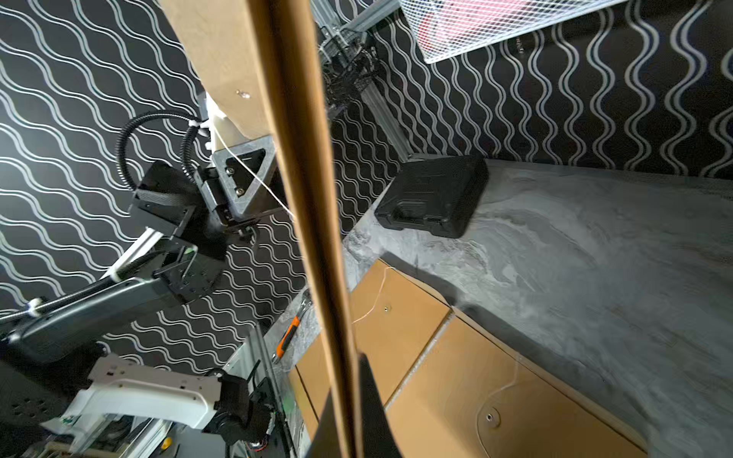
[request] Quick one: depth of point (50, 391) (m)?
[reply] Point (50, 391) appears at a camera distance of 0.317 meters.
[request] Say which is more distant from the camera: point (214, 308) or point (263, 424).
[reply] Between point (214, 308) and point (263, 424), the object deeper in the scene is point (214, 308).
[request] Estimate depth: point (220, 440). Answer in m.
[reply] In this image, the depth of point (220, 440) is roughly 0.596 meters.
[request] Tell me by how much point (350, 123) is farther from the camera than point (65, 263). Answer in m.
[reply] The difference in camera distance, point (350, 123) minus point (65, 263), is 0.267 meters.
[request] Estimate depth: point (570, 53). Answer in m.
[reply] From the lens, point (570, 53) is about 0.398 meters away.
